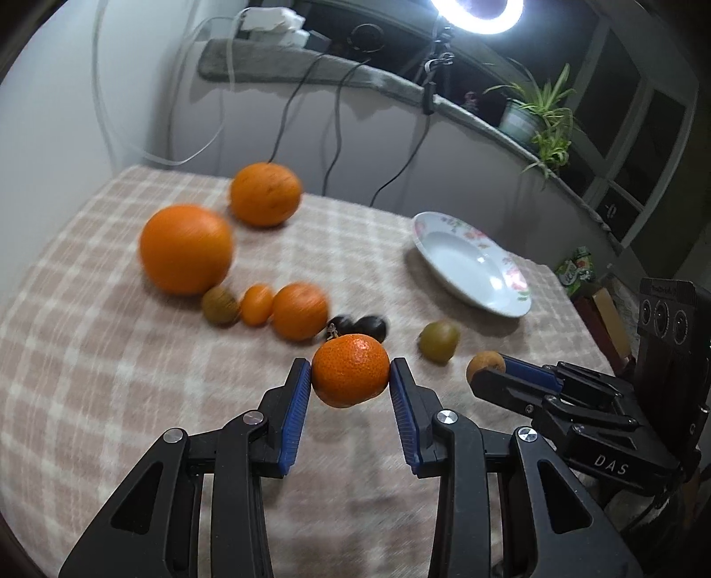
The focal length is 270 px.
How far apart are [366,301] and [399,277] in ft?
0.201

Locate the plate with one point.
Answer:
(470, 262)

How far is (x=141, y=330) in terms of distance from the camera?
0.465 feet

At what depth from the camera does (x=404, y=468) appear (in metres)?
0.140

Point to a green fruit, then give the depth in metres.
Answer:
(438,341), 0.201 metres

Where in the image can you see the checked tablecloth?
(111, 378)

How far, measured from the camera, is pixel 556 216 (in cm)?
61.0

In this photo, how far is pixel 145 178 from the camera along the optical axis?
0.248m

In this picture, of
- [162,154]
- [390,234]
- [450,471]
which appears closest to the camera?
[450,471]

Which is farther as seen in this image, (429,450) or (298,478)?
(298,478)

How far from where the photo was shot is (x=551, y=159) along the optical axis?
14.97 inches

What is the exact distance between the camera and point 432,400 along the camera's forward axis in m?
0.090

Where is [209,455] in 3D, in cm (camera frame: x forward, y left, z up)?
(6.3, 4.2, -4.7)

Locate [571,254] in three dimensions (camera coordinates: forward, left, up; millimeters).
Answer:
(726, -788, 148)

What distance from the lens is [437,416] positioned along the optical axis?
0.076m

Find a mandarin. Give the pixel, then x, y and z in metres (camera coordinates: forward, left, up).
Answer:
(350,377), at (0.108, 0.000, -0.033)

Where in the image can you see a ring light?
(475, 14)

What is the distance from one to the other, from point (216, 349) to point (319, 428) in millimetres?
80

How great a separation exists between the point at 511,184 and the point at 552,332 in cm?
39.9

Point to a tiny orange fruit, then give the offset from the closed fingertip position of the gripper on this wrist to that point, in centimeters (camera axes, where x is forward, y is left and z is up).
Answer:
(257, 303), offset (4.3, 6.1, 2.9)

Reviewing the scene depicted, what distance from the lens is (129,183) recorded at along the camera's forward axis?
232 mm

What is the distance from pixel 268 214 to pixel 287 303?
113 millimetres

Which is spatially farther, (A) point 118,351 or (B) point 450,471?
(A) point 118,351
